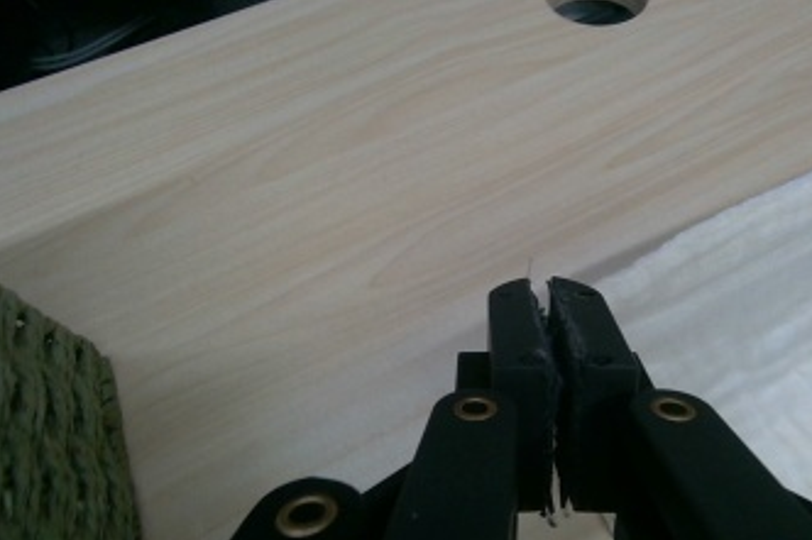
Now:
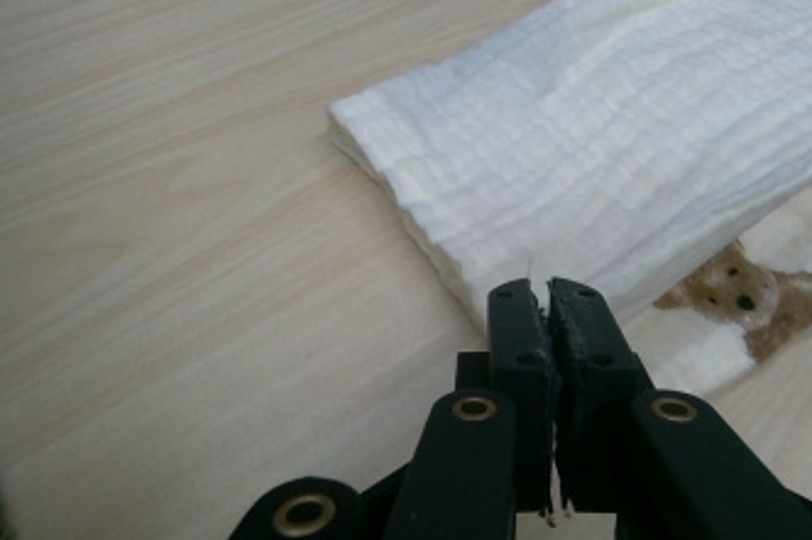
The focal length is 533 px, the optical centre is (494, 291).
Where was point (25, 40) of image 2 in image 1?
hidden
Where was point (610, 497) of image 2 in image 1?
on the gripper
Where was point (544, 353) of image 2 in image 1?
on the gripper
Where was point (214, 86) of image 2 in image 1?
out of view
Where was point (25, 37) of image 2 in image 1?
hidden
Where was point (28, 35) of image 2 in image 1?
hidden
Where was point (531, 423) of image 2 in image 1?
on the gripper
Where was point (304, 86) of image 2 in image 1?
out of view
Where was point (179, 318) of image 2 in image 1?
out of view
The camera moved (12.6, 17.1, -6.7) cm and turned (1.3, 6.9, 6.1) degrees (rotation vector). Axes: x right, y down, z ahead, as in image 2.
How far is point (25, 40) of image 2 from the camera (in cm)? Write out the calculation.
Match in image 1: hidden, so can't triangulate
Depth by eye ≈ 20.9 cm
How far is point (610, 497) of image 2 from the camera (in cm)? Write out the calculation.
Match in image 1: it moves with the camera, so can't triangulate
Depth by eye ≈ 8.0 cm
